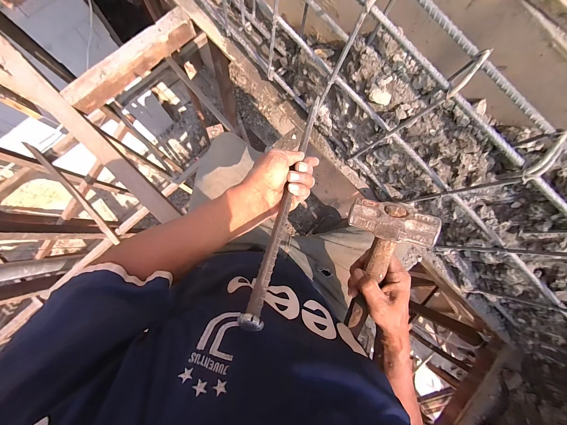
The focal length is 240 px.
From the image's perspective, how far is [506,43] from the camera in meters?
0.363

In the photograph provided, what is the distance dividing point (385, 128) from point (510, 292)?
48.3cm

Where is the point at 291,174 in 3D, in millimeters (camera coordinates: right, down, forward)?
(11, -51, 332)

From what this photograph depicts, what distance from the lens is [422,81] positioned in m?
0.459

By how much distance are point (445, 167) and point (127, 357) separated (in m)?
0.584

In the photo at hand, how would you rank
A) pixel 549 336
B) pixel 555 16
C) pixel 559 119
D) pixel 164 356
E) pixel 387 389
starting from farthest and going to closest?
1. pixel 549 336
2. pixel 559 119
3. pixel 555 16
4. pixel 387 389
5. pixel 164 356

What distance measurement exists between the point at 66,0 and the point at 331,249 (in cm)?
235.3

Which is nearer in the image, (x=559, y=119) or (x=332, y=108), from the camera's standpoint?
(x=559, y=119)

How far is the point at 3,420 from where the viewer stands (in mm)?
130

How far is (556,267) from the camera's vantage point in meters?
0.485

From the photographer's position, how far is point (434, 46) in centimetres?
43.6

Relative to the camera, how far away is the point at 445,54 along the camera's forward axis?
0.429 m

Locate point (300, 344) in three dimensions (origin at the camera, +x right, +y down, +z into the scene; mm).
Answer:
(17, 135, 249)

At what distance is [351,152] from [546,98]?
335mm

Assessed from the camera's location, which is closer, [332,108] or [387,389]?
[387,389]

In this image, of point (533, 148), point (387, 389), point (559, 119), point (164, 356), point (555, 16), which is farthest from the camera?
point (533, 148)

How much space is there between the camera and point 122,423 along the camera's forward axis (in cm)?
14.5

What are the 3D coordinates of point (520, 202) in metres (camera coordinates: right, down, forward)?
(0.446, -0.018, 0.459)

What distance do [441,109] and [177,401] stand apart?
1.892 ft

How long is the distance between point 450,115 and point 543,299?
0.443 meters

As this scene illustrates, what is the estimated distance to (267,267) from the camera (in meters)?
0.247

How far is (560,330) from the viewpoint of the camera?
0.541 meters

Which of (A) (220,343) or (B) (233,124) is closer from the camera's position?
(A) (220,343)
